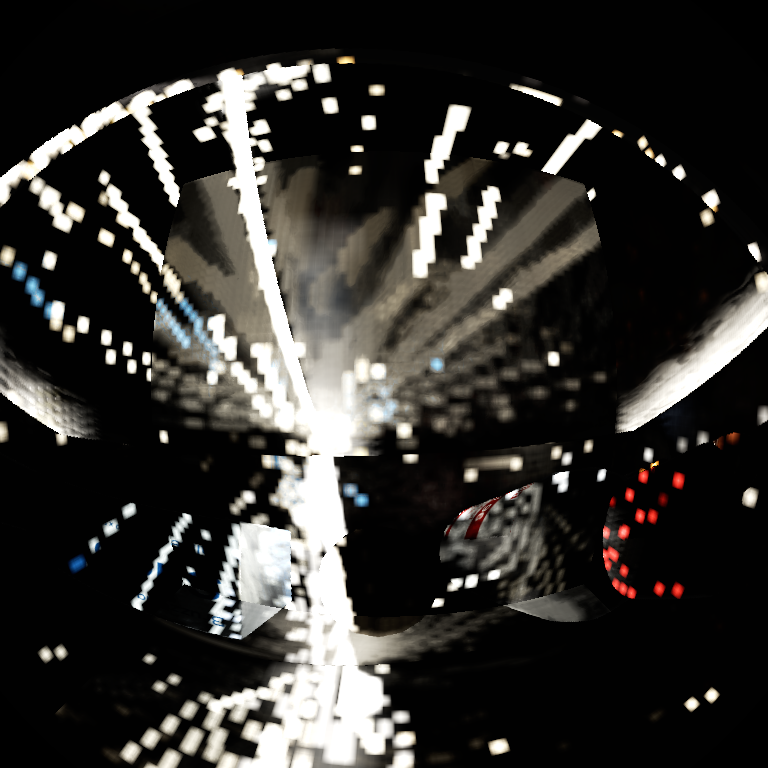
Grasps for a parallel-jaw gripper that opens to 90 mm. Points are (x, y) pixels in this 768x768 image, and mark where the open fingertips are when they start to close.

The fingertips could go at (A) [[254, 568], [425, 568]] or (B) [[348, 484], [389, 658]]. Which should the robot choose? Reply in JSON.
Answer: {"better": "B", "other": "blocked"}

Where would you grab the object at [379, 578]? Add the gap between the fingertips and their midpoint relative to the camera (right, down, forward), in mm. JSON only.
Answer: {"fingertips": [[352, 657], [394, 483]], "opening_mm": 89, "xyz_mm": [-5, 86, 115]}

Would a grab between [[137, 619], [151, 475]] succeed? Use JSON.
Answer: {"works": true}

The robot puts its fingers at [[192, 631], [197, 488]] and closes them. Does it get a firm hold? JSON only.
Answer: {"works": true}

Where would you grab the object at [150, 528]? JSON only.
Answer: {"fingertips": [[164, 481], [171, 628]]}

